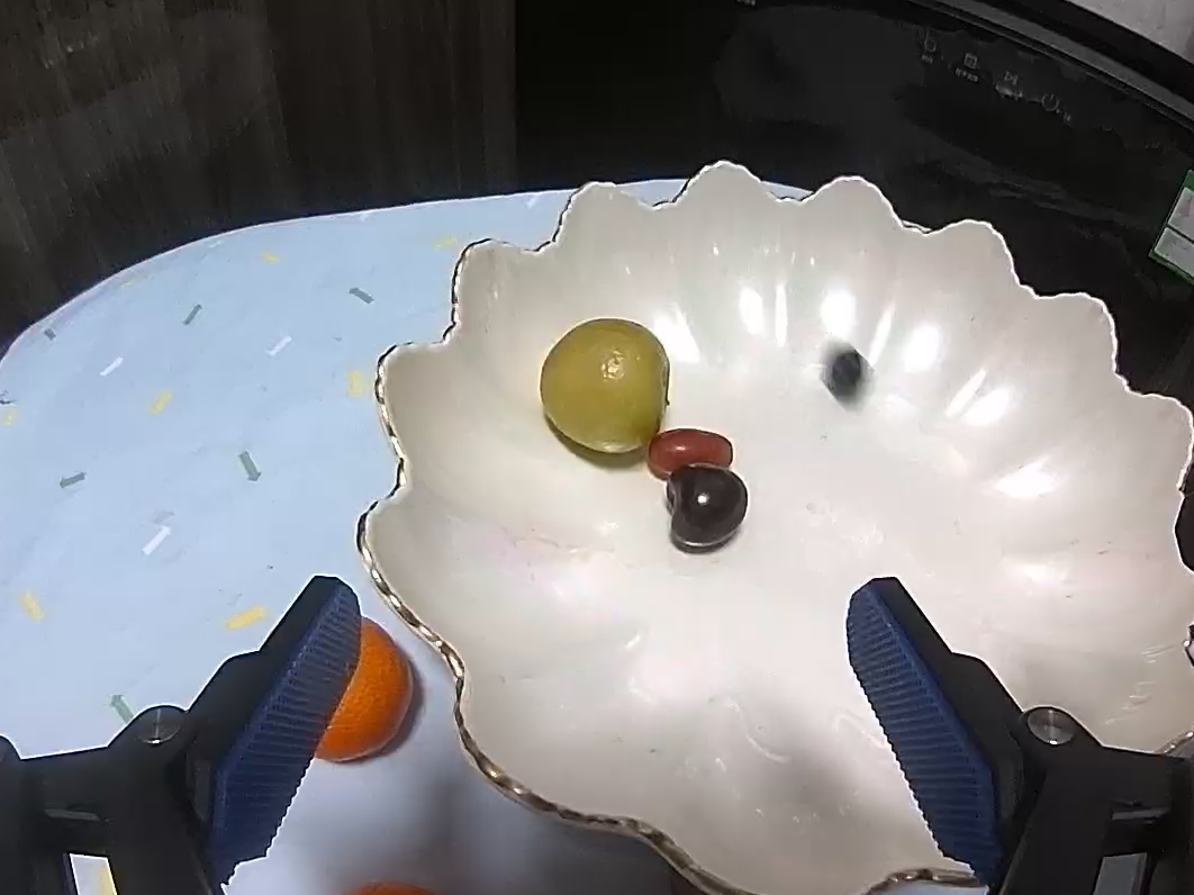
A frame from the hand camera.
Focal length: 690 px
**Any idea how wide the dark cherry at column 708, row 498 is? A rough figure will do.**
1 inch.

**What is the depth value of the green fruit at column 602, row 387?
1) 2 inches
2) 9 inches
3) 4 inches
4) 1 inch**
2) 9 inches

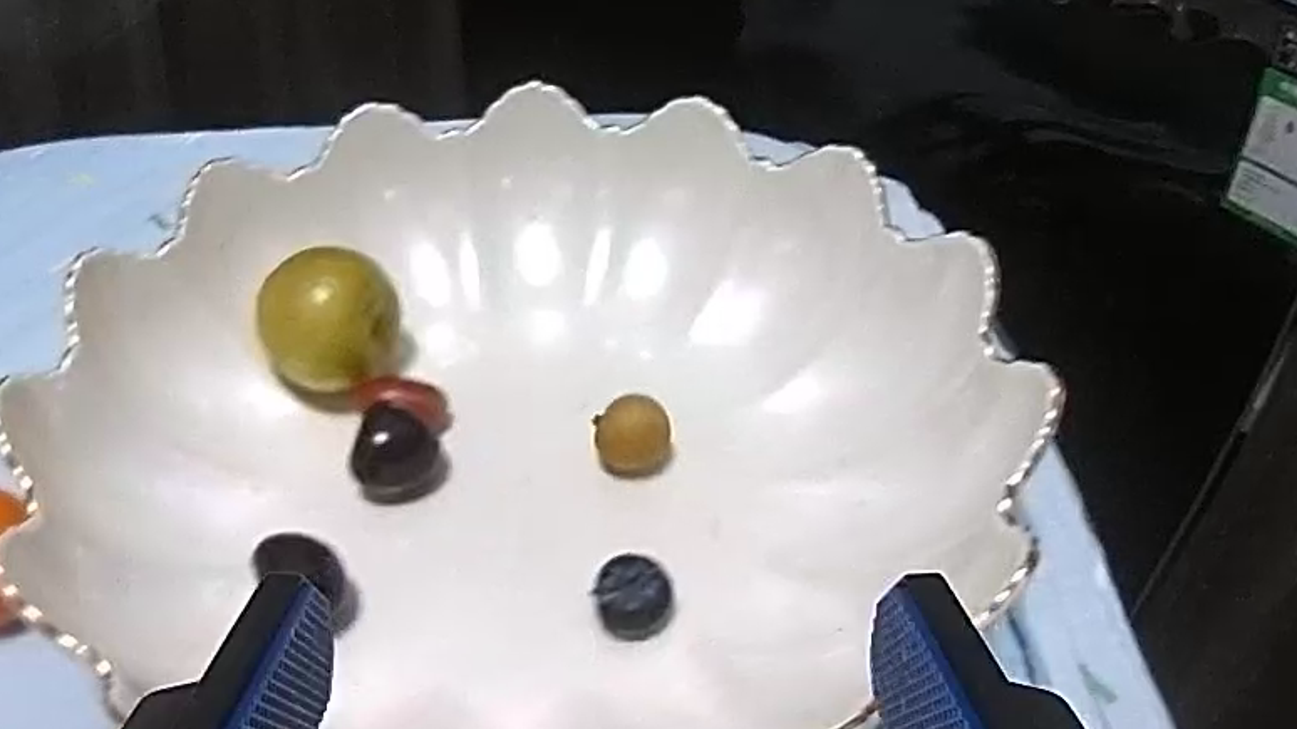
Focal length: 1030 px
**What is the depth value of the blueberry at column 629, row 589?
1) 10 inches
2) 27 inches
3) 6 inches
4) 17 inches**
1) 10 inches

